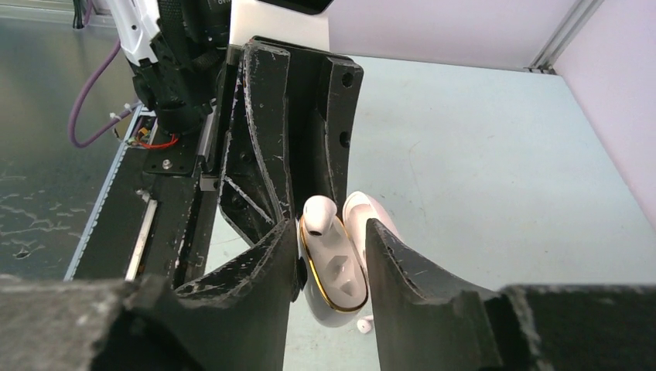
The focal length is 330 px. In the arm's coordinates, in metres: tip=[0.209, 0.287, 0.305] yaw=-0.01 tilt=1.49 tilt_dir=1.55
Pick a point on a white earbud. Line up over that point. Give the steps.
White earbud: at (319, 208)
Where the gripper would land: (329, 225)
Offset right in the image ≈ -0.005 m
Offset up in the image ≈ 0.005 m
Image right, in the arm's axes = (cos(yaw), sin(yaw)) = (cos(-0.01), sin(-0.01)) = (1.000, -0.010)
Image up, in the arm's axes = (-sin(yaw), cos(yaw)) = (0.010, 1.000)
Move = offset right * image right + offset up * image up = -0.005 * (1.000, -0.010) + 0.005 * (0.010, 1.000) = (-0.005, 0.005) m
Target = tip + move = (0.209, 0.287) + (-0.005, 0.005) = (0.204, 0.292) m
Distance to move = sqrt((-0.005)^2 + 0.005^2) = 0.007 m
Lined up before moving (within 0.02 m)? 0.007 < 0.02, so yes
